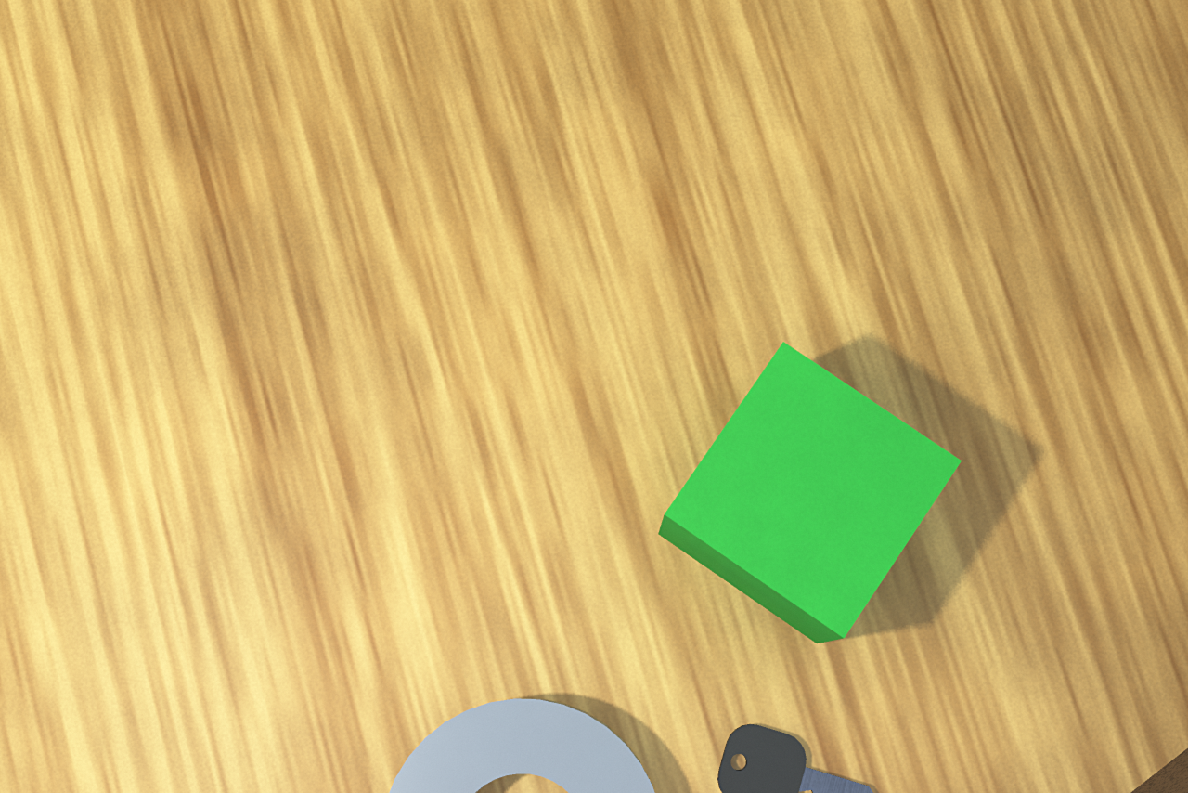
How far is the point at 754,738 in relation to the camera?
39.5 centimetres

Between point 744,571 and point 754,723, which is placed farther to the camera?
point 754,723

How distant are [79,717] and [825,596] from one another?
0.615 ft

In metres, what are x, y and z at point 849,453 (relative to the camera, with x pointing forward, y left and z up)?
(0.362, -0.057, -0.013)

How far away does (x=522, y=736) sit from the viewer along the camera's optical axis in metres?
0.380

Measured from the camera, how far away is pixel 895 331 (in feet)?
1.364

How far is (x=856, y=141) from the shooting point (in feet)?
1.394

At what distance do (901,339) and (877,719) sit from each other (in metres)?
0.096

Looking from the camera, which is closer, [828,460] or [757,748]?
[828,460]

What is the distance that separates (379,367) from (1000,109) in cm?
17.7

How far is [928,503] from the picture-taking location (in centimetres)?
36.0

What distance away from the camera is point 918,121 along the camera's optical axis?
1.397 ft

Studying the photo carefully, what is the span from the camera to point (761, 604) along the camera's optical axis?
40.0 centimetres

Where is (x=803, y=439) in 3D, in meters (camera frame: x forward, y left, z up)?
(0.363, -0.047, -0.010)

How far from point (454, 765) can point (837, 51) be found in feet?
0.687

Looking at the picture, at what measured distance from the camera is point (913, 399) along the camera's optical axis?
413 mm
